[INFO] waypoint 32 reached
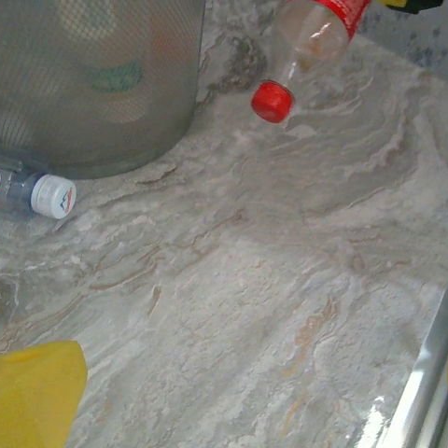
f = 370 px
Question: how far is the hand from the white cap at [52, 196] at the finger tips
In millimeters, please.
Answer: 243 mm

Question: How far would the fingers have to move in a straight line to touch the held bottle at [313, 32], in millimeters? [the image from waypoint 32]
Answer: 201 mm

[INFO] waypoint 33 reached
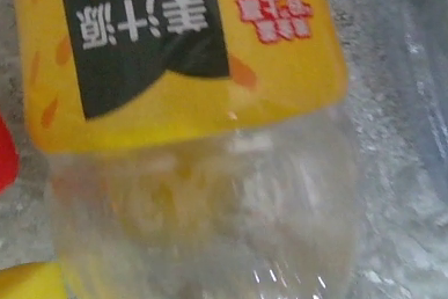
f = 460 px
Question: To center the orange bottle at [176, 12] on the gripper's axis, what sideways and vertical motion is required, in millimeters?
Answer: Left: 12 mm, up: 57 mm

